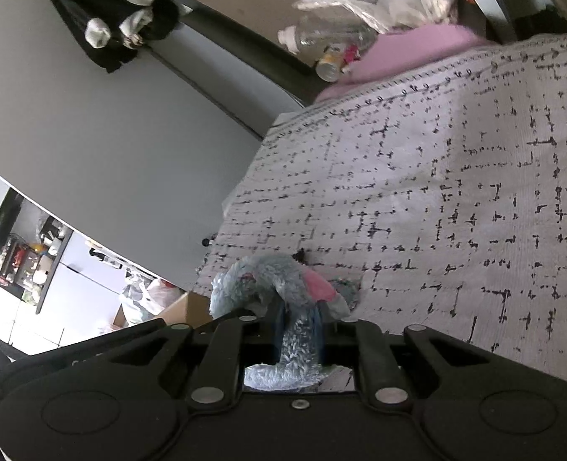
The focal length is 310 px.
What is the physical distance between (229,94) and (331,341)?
61.70 inches

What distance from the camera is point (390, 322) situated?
0.826 feet

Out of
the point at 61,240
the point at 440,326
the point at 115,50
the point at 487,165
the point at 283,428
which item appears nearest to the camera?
the point at 283,428

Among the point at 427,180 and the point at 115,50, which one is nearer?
the point at 427,180

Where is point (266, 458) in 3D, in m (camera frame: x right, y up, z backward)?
(-0.003, -0.036, -0.040)

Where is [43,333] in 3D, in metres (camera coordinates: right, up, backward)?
(-2.244, -0.949, -2.159)

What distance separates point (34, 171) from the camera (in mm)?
1023

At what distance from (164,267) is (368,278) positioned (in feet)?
4.28

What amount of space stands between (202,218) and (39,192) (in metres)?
0.82

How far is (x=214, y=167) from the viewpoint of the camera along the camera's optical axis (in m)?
1.58

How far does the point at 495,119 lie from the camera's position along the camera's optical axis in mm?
256

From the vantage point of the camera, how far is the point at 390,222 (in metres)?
0.32

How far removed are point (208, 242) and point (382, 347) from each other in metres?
1.53

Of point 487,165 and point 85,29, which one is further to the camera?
point 85,29

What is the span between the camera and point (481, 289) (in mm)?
199

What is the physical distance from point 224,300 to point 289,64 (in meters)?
0.66

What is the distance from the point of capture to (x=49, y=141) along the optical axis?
104.9 cm

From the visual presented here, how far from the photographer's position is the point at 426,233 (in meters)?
0.28

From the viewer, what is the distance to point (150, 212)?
1376 mm

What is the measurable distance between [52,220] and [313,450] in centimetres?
288.8

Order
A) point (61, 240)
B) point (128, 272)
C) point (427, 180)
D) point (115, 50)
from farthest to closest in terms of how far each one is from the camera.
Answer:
1. point (61, 240)
2. point (128, 272)
3. point (115, 50)
4. point (427, 180)

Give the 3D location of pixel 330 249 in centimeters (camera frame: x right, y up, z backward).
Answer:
(5.6, -2.3, -36.9)

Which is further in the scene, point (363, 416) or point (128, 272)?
point (128, 272)
